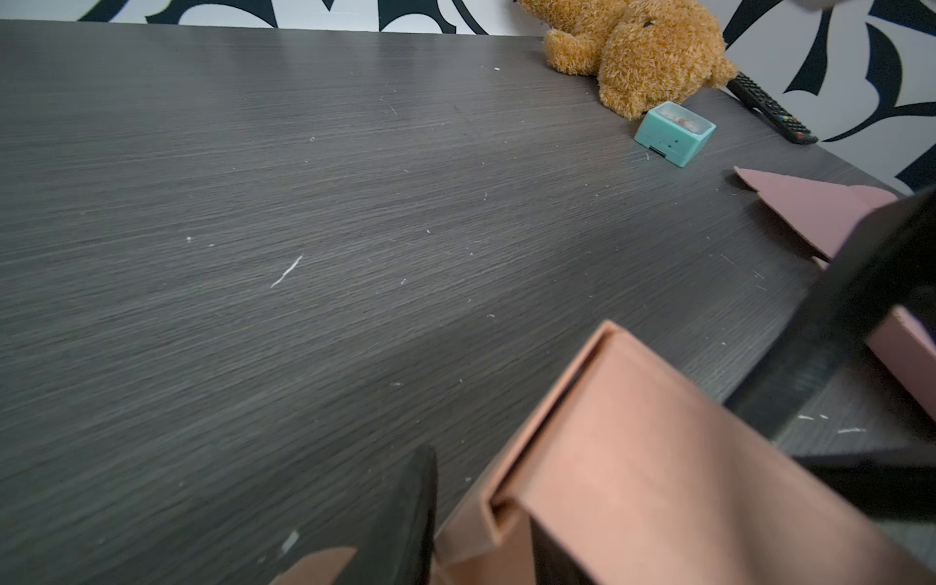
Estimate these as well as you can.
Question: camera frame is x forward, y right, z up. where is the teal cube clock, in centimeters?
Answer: (33.1, 19.6, 14.0)

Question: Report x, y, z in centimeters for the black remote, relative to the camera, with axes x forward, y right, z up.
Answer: (46.0, 42.9, 20.8)

